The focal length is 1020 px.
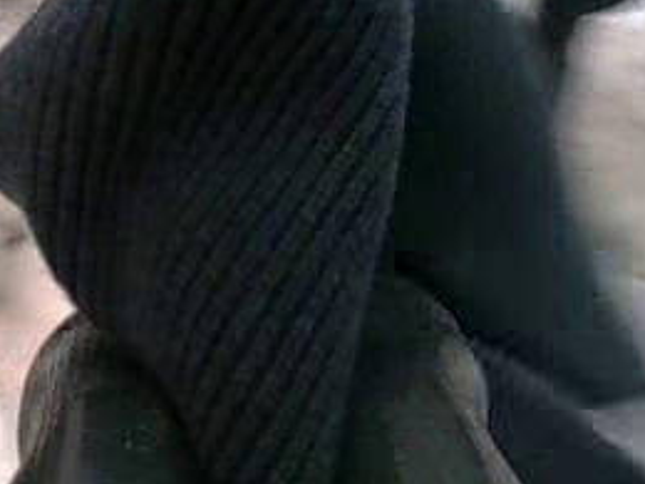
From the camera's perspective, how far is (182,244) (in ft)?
0.22

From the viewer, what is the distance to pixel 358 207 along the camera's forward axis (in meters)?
0.07

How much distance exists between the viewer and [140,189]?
0.225 ft

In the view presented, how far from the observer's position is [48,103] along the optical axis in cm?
6.8

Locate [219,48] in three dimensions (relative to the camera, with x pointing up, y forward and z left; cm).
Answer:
(1.3, 6.6, 0.7)

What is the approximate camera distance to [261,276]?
0.07m

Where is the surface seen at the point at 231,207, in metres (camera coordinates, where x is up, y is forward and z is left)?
(0.002, 0.066, 0.006)

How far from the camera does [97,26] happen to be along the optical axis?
0.07 m

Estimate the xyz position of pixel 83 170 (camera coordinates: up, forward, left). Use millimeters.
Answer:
(5, 69, 17)

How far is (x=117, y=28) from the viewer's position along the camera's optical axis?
0.07 m

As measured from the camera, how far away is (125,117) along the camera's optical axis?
6.8cm

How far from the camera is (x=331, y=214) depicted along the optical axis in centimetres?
6.6
